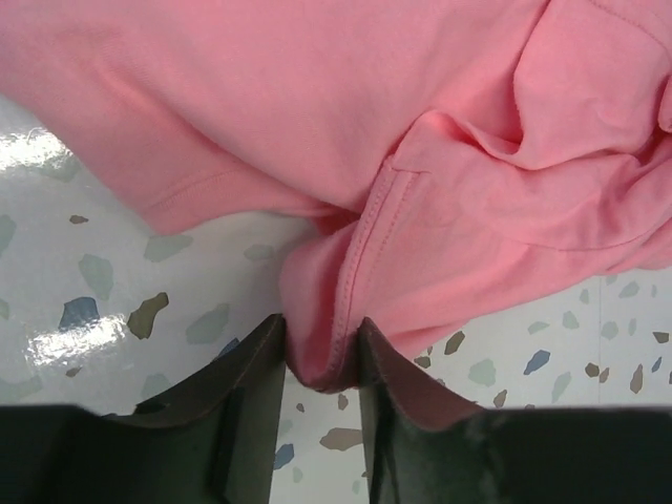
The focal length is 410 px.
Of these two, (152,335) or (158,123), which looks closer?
(158,123)

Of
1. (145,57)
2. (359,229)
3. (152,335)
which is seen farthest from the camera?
(152,335)

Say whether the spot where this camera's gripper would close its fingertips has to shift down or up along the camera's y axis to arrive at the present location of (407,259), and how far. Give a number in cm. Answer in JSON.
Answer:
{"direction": "up", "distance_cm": 2.3}

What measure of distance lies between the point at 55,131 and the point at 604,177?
0.207 m

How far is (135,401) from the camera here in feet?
0.513

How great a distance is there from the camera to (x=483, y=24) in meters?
0.150

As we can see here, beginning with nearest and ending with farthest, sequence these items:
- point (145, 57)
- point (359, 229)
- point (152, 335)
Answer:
point (145, 57), point (359, 229), point (152, 335)

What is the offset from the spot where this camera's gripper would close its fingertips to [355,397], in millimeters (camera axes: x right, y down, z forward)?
(14, 42, 43)

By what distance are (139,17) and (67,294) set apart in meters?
0.093

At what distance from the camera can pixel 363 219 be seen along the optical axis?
134 millimetres

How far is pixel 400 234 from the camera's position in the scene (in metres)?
0.141

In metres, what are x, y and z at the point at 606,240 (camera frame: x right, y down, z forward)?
(0.113, -0.006, 0.174)

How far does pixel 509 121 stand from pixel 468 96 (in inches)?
0.87

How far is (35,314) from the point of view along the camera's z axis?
5.46 inches

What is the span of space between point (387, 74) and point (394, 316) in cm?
8.4

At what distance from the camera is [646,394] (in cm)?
27.3

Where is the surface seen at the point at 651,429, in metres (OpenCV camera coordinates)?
(0.025, 0.014, 0.032)

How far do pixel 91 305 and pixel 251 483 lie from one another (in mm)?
97

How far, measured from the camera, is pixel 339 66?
12.5 cm

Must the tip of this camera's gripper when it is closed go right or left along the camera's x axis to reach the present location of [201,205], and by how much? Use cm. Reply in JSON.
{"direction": "left", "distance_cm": 3.8}

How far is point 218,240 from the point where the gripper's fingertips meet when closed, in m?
0.049

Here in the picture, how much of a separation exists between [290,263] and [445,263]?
0.058 m

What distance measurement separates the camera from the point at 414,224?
0.469ft

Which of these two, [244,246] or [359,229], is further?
[244,246]

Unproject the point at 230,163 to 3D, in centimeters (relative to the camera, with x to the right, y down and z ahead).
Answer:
(-3.6, -2.9, 13.0)

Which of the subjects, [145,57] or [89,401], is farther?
[89,401]

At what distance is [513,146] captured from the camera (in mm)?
163
